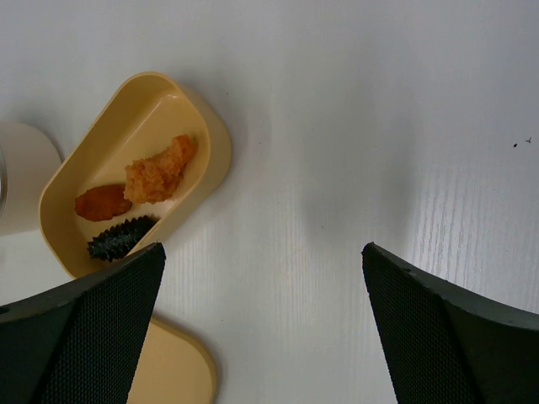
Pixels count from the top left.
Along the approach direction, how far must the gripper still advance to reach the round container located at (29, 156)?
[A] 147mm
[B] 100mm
[A]

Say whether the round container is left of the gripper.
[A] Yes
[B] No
[A]

